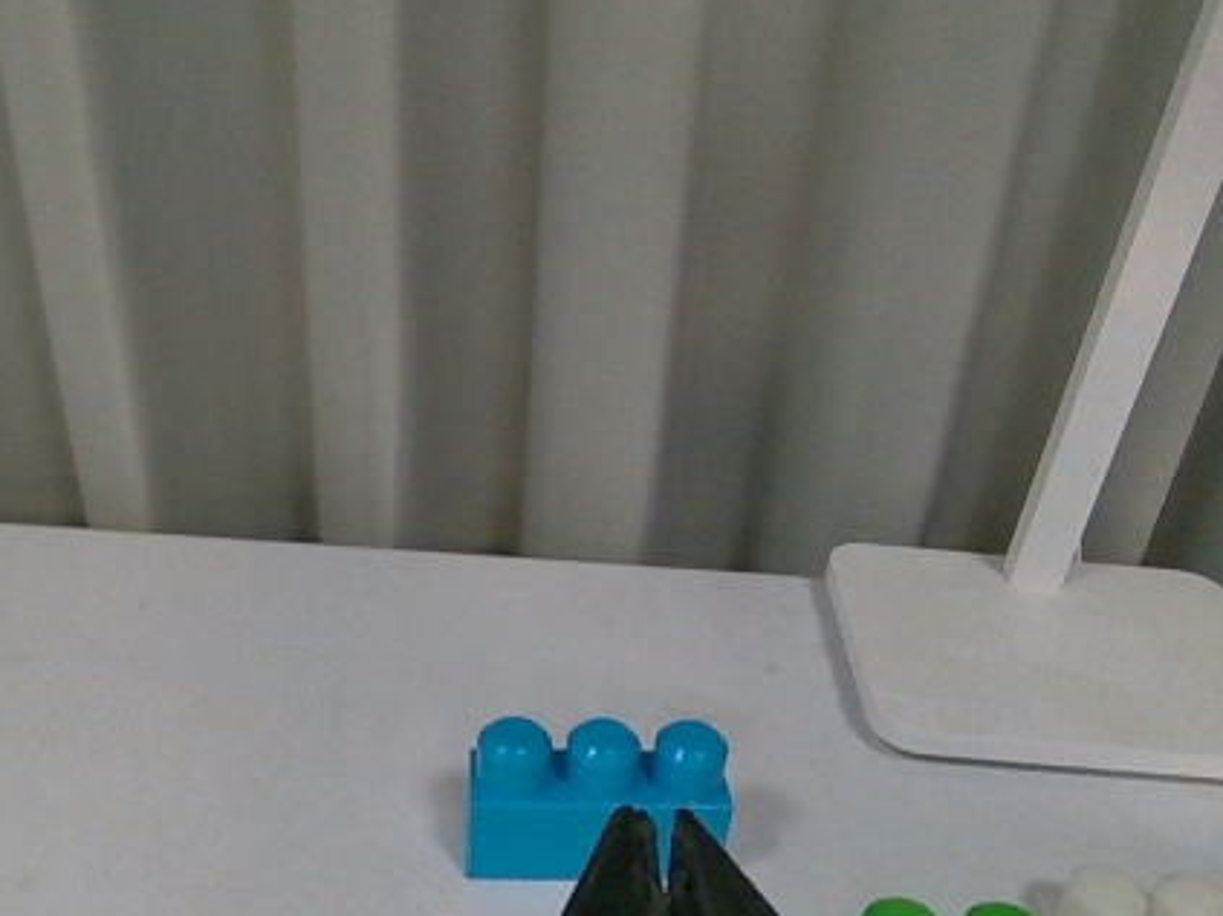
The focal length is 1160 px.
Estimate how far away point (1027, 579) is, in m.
0.614
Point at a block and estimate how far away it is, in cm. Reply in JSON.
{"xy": [542, 801], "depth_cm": 41.9}
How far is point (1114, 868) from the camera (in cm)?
42.6
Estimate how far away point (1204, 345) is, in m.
0.592
